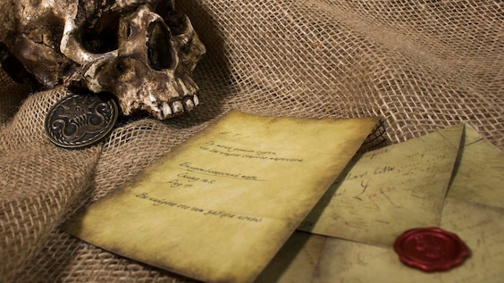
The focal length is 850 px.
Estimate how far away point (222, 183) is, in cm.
44.9
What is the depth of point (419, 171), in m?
0.429
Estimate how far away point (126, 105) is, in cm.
52.8
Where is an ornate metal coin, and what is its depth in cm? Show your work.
Pixel: (81, 120)
Endpoints: (46, 132), (116, 107)
Apparent span = sqrt((116 - 46)^2 + (132 - 107)^2) = 74 px
Physical span ≈ 4.6 cm
Depth = focal length * physical span / apparent span = 850 * 4.6 / 74 = 52.8 cm
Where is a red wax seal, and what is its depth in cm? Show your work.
Pixel: (431, 249)
Endpoints: (393, 245), (469, 253)
Apparent span = sqrt((469 - 393)^2 + (253 - 245)^2) = 76 px
Physical span ≈ 3.4 cm
Depth = focal length * physical span / apparent span = 850 * 3.4 / 76 = 38.0 cm
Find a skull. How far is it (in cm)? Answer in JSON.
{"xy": [99, 28], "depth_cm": 53.6}
